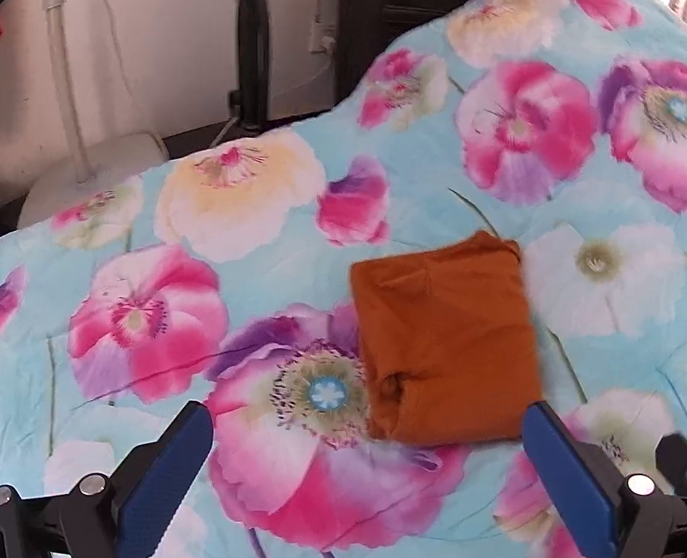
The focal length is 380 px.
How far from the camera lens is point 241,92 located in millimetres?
700

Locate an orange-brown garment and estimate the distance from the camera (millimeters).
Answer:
(447,343), 313 millimeters

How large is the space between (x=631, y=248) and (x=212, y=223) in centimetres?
46.7

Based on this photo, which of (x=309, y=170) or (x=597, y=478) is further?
(x=309, y=170)

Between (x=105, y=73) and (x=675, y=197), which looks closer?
(x=675, y=197)

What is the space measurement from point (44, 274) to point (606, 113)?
2.291 feet

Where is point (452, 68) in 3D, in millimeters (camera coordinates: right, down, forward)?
(148, -300, 461)

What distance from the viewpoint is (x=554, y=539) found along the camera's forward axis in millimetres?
206

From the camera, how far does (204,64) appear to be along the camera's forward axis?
2.452 ft

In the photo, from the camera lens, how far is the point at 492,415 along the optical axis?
0.863ft

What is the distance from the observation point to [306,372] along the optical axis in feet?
1.106

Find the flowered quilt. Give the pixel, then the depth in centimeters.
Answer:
(260,277), 40.7 centimeters

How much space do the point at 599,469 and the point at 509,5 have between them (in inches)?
25.12

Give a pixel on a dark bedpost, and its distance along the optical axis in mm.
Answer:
(253, 20), 531 mm

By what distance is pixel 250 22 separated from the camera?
540 mm

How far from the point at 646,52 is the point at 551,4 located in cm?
16.3

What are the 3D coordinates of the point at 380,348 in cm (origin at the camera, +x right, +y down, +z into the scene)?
(3.1, 5.7, 30.7)

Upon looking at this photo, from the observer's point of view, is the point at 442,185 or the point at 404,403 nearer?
the point at 404,403

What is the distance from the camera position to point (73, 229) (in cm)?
41.5

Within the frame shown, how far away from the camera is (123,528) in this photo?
57 mm
